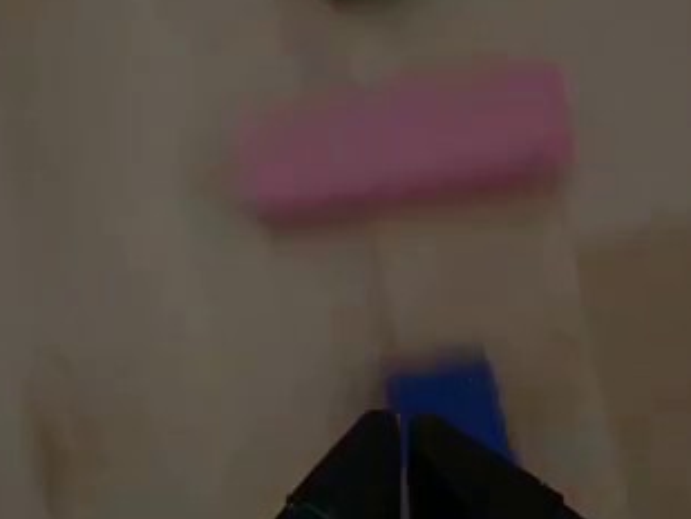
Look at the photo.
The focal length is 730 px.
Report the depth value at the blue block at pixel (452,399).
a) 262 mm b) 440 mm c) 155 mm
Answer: c
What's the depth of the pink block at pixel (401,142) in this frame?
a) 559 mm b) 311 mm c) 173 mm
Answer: c
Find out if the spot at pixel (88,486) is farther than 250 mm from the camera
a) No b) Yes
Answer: a
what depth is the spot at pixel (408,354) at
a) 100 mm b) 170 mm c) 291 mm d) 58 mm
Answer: b
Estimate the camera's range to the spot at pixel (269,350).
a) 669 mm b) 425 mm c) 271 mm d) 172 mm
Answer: d
